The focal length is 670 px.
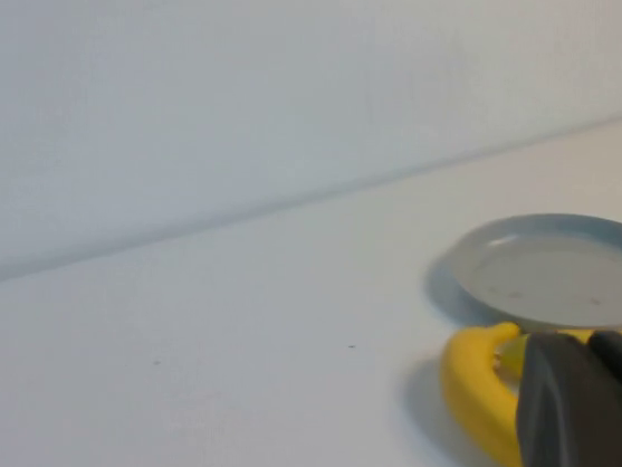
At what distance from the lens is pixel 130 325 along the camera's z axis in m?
0.60

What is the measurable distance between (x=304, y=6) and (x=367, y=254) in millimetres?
265

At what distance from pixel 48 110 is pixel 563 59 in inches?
23.90

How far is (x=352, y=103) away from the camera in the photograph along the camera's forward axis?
30.15 inches

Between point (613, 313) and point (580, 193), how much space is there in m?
0.23

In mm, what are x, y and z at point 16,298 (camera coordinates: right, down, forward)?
(-288, 64, 666)

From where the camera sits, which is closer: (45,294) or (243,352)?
(243,352)

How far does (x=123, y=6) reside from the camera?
0.64m

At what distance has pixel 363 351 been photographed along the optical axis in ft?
1.72

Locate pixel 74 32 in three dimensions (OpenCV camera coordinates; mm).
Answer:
(-218, -185, 632)

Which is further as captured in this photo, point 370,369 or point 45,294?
point 45,294

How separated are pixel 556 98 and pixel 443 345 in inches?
19.10

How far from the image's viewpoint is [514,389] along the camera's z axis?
0.46 meters

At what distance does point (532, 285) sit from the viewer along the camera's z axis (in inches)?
22.62

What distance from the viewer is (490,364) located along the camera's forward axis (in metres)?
0.45

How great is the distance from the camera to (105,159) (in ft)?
2.27

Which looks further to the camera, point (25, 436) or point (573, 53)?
point (573, 53)

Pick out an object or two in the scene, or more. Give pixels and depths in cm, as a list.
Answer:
- grey plate (562, 277): 57.9 cm
- banana (472, 392): 41.8 cm
